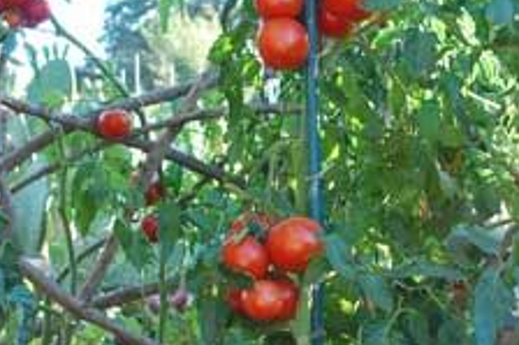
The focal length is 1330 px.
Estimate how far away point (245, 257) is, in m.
1.404
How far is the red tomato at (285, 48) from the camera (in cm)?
139.2
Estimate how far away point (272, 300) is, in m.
1.414
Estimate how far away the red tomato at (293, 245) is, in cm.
138.4
